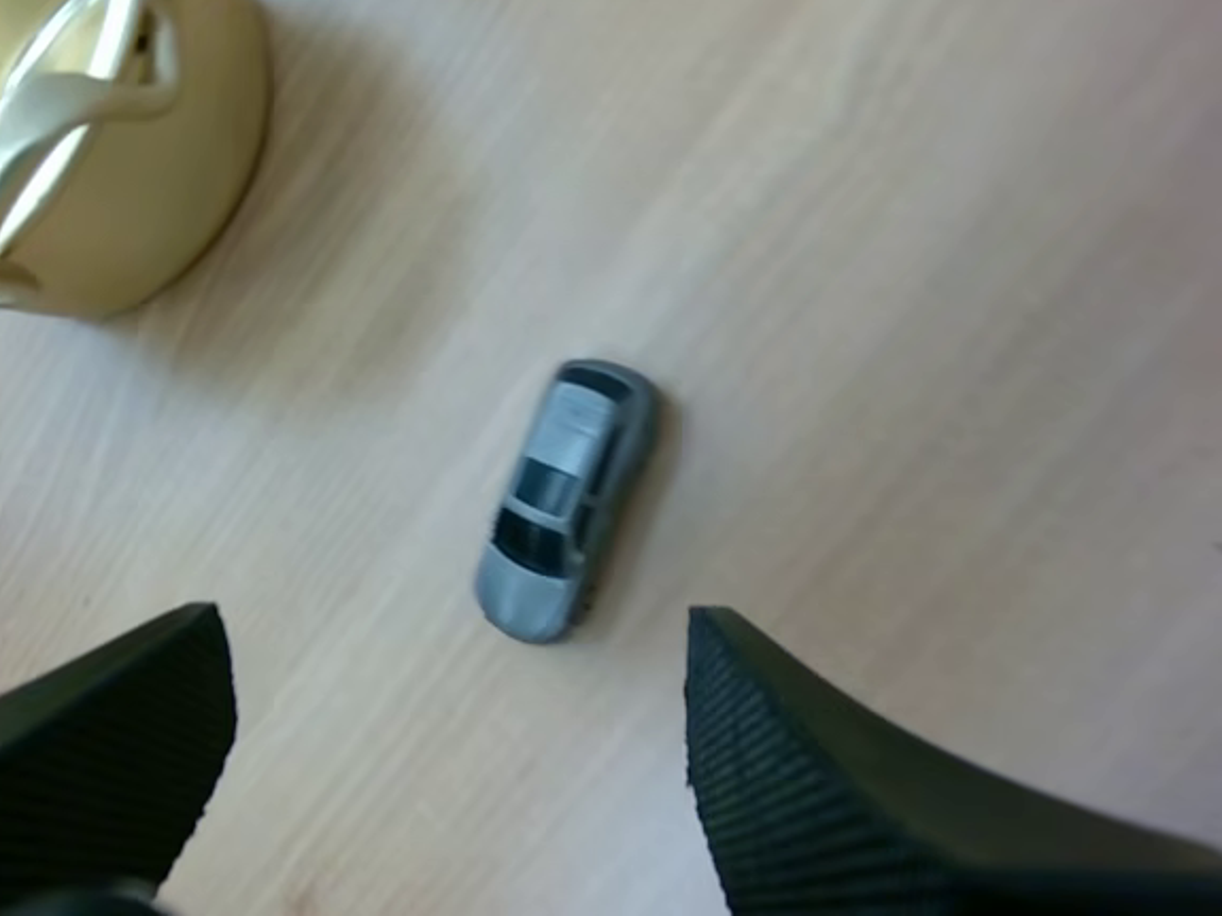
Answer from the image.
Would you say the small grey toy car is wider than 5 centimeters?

no

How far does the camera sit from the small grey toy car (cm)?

about 18.4 centimeters

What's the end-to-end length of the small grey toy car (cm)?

about 6.8 centimeters

